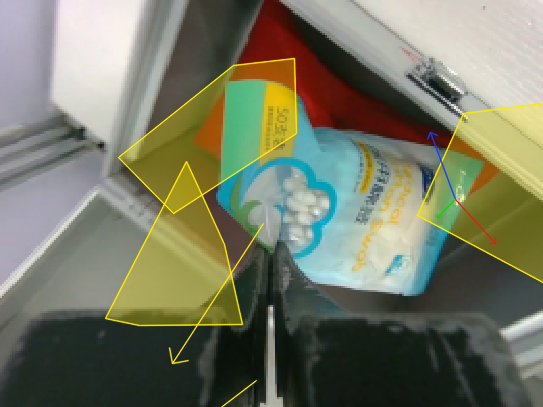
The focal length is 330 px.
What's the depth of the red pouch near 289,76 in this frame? 18.7 cm
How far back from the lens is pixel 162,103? 20.2 cm
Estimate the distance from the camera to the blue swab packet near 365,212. 15.4 cm
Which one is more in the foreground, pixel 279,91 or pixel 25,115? pixel 279,91
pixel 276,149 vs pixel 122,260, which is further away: pixel 122,260
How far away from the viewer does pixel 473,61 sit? 20.9 cm
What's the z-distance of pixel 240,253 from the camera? 23.2 cm
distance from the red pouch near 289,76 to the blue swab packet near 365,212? 9.0 cm
